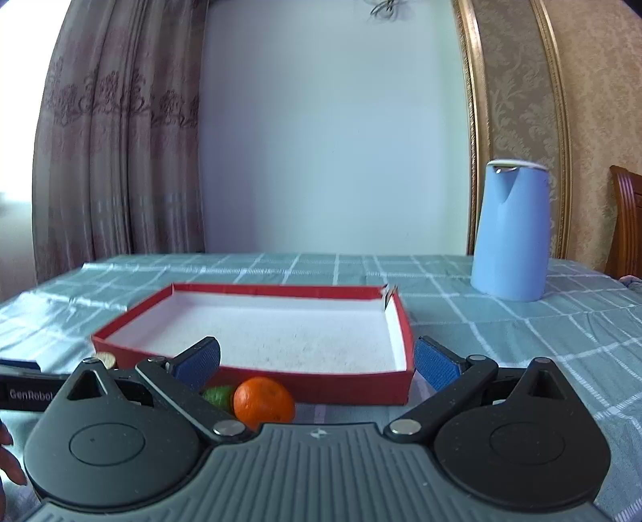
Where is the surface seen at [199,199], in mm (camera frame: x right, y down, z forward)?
(-608, -349, 1423)

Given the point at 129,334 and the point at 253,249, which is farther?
the point at 253,249

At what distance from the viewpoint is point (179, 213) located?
4.384 ft

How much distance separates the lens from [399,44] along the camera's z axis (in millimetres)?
950

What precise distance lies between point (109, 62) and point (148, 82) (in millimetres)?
222

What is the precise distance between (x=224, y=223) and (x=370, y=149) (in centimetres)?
77.9

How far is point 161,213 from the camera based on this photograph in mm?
1256

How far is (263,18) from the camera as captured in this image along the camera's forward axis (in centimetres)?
108.5

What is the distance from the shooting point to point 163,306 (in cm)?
39.2

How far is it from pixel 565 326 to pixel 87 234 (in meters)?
1.32

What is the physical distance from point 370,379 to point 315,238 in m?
1.09

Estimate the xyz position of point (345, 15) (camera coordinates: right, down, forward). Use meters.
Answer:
(0.123, -1.127, 0.979)

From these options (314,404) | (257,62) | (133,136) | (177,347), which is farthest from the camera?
(257,62)

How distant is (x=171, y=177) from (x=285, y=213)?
1.910ft

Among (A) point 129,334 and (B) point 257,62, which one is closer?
(A) point 129,334

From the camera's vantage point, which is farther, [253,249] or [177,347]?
[253,249]

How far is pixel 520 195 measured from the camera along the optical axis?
39.3 cm

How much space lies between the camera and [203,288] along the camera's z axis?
0.42 metres

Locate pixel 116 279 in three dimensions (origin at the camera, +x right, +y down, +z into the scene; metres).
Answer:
(-0.439, 0.024, 0.545)

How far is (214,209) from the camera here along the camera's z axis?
1.42 m

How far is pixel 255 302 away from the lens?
1.350 feet

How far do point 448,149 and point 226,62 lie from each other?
3.729 ft

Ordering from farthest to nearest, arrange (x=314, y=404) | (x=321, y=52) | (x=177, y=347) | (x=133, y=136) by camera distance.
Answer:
(x=321, y=52) > (x=133, y=136) > (x=177, y=347) > (x=314, y=404)
